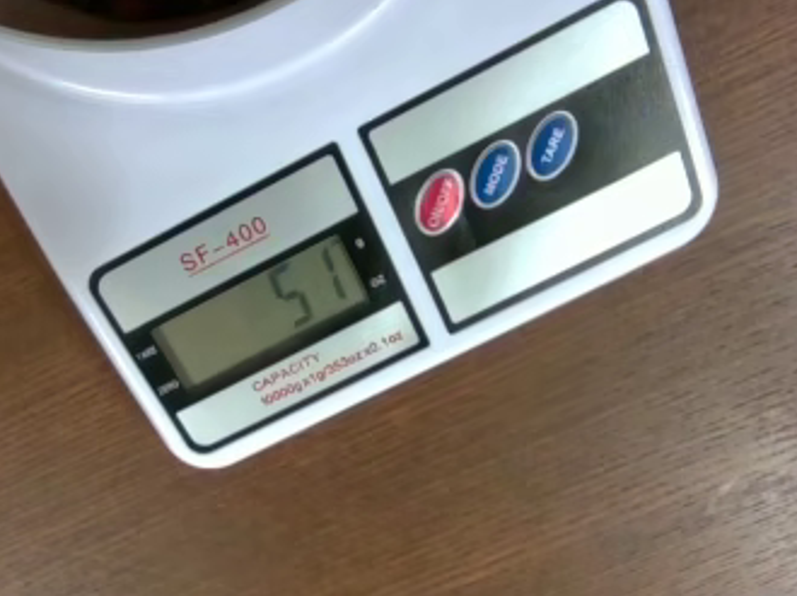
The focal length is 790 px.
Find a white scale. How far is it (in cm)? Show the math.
Position in the image: (329, 179)
Edge pixels: (25, 217), (708, 217)
Apparent span = 708 - 25 = 683 px
Actual span: about 16.5 cm
Depth = focal length * actual span / apparent span = 790 * 16.5 / 683 = 19.1 cm
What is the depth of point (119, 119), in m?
0.179
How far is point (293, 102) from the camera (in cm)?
17.8
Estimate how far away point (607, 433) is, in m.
0.223
